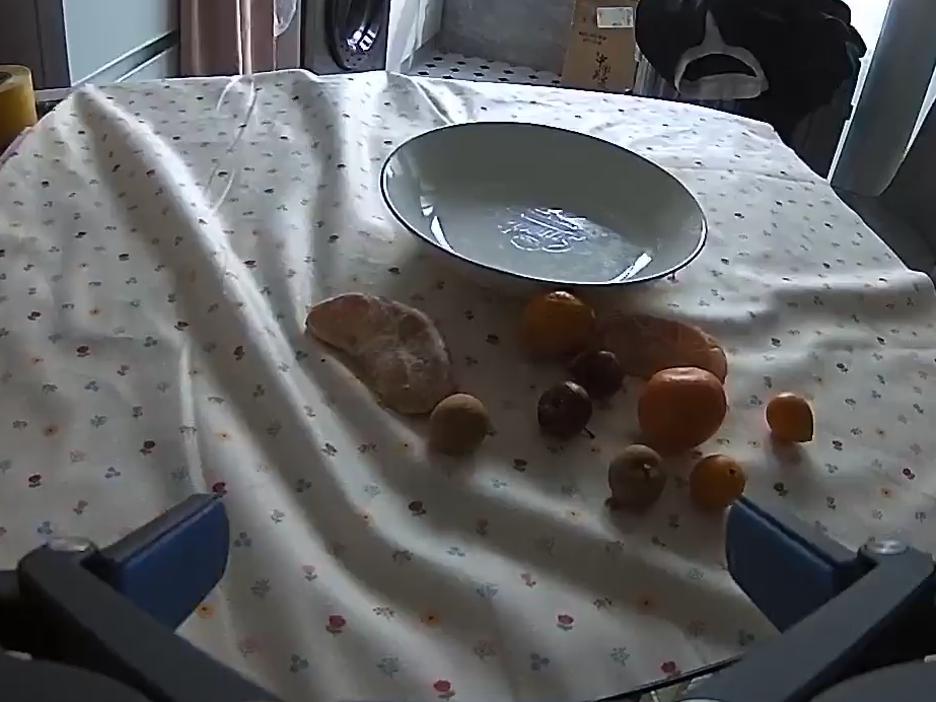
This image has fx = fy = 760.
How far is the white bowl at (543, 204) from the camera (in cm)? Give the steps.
Physical size ≈ 21.1 cm
Opposite edges: (381, 172), (705, 237)
Size in the image = √((705 − 381)² + (237 − 172)²) = 330 px
Distance = focal length × physical size ÷ size in the image = 760 × 21.1 ÷ 330 = 48.6 cm
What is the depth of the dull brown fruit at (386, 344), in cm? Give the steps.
Physical size ≈ 4.5 cm
Opposite edges: (359, 374), (419, 311)
Size in the image = √((419 − 359)² + (374 − 311)²) = 87 px
Distance = focal length × physical size ÷ size in the image = 760 × 4.5 ÷ 87 = 39.3 cm
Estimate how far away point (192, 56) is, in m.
1.30
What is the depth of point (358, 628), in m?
0.26
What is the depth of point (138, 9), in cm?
112.6
